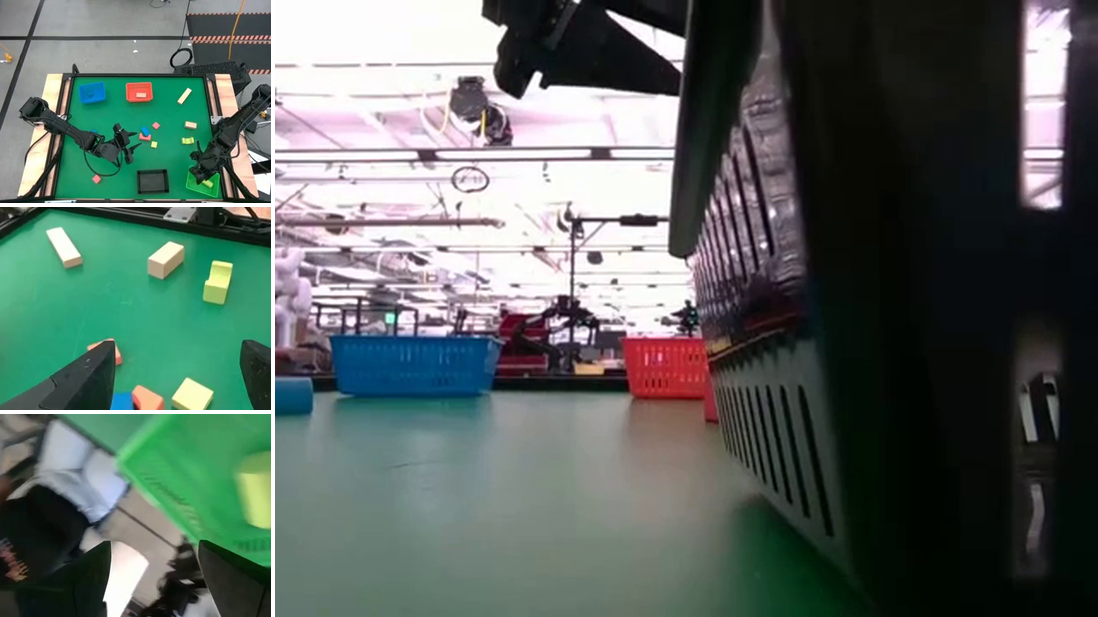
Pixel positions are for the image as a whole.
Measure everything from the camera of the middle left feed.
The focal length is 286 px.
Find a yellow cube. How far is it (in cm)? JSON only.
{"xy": [192, 397], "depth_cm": 27.5}
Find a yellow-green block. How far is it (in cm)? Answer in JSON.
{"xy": [216, 283], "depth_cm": 38.8}
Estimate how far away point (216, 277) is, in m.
0.411
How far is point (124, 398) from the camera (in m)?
0.278
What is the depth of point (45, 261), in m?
0.488
